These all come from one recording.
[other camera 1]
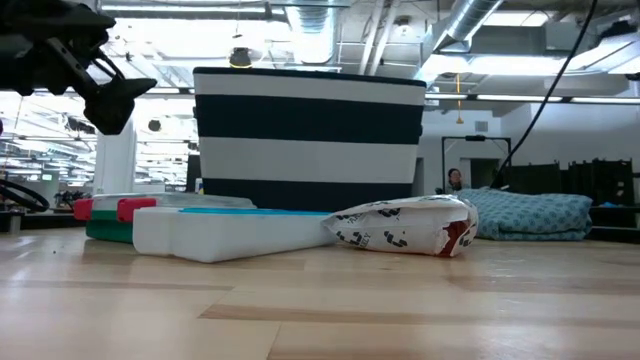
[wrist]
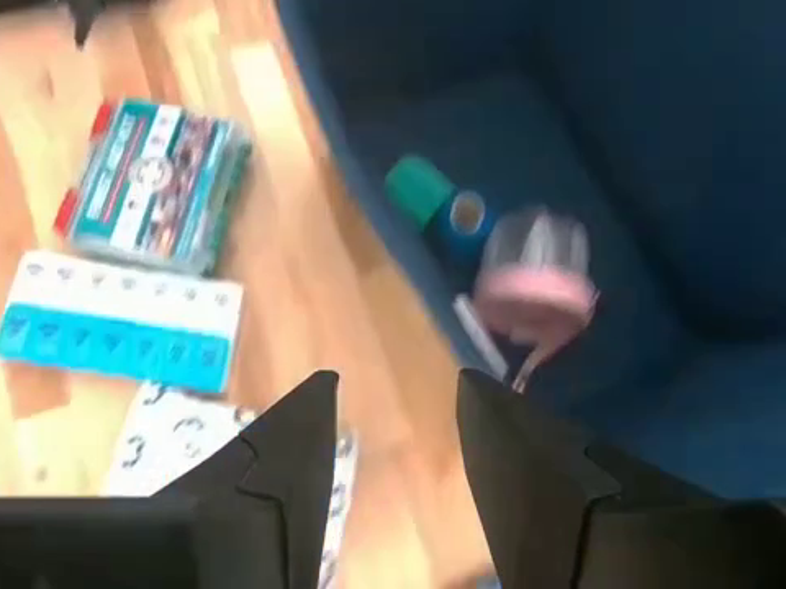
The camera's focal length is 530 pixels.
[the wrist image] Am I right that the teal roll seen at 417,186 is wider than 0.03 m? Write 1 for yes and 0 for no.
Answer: 1
